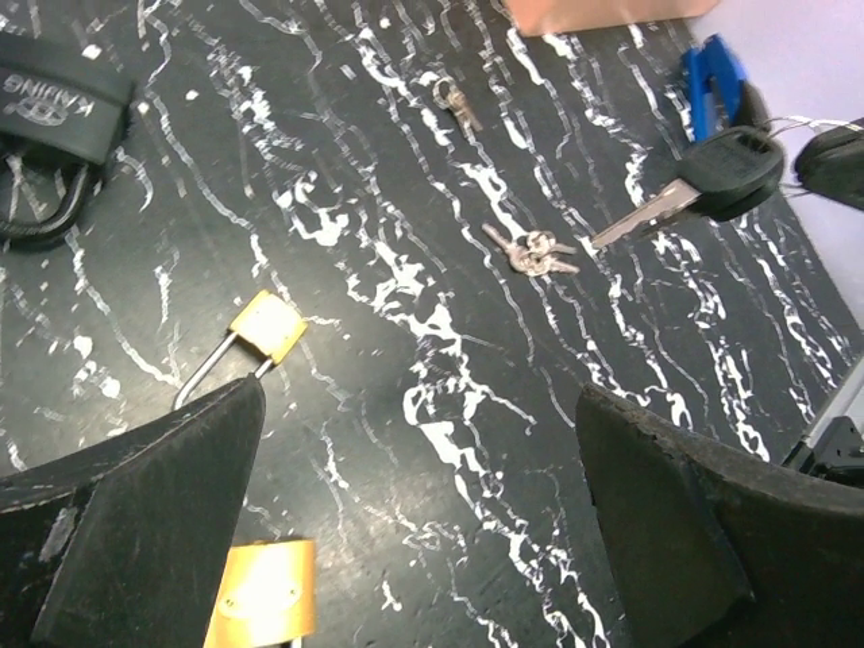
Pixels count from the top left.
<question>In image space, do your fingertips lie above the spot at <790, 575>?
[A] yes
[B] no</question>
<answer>A</answer>
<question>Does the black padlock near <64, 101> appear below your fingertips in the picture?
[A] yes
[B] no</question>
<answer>B</answer>
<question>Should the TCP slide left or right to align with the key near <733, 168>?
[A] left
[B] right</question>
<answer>B</answer>
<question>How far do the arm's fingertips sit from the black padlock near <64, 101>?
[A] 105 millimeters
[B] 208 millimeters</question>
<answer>B</answer>
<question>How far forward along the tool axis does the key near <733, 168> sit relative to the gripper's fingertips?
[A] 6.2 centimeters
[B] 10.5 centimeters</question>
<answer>A</answer>
